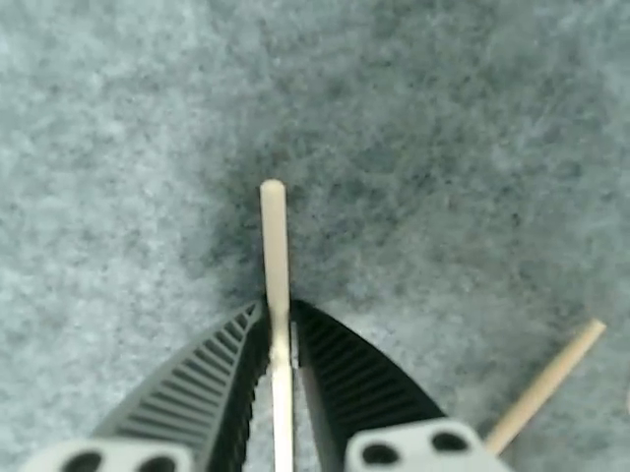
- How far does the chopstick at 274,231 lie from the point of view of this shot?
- 12.3 centimetres.
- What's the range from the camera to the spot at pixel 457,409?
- 14.9 centimetres.
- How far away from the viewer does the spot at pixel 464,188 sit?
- 11.8 centimetres.
